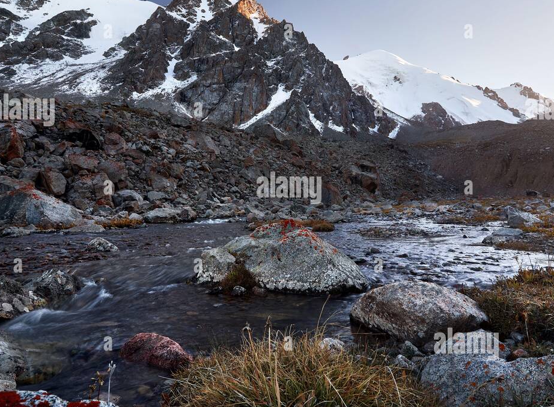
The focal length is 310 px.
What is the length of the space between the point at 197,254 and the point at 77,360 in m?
7.84

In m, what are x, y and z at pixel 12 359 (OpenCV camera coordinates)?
(-3.50, 2.08, 4.18)

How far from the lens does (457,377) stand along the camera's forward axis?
309cm

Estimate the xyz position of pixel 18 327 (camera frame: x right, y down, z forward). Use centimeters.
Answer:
(-479, 232, 589)

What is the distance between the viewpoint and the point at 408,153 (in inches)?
2972

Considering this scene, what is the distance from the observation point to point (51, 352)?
4.98 metres

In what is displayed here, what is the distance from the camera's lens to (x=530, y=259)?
8894 mm

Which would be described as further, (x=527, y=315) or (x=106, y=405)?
(x=527, y=315)

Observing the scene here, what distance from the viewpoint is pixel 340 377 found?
258cm

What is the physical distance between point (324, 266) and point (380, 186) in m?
49.3

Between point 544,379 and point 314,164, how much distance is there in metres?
49.7

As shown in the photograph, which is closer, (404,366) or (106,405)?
(106,405)

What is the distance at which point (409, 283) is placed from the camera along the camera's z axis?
5.52m

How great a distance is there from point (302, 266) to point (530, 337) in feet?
15.5

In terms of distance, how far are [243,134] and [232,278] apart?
44669 mm

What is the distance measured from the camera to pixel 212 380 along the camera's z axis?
292 cm

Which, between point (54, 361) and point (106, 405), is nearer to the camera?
point (106, 405)

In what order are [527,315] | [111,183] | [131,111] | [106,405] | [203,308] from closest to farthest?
[106,405]
[527,315]
[203,308]
[111,183]
[131,111]

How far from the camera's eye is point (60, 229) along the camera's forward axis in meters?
18.3

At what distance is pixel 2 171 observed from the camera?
21800 mm

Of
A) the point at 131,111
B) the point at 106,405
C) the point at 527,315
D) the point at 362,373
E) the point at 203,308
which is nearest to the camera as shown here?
the point at 106,405

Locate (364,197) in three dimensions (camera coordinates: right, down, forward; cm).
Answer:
(1395, -82, 4857)

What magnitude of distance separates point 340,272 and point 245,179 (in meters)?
31.9
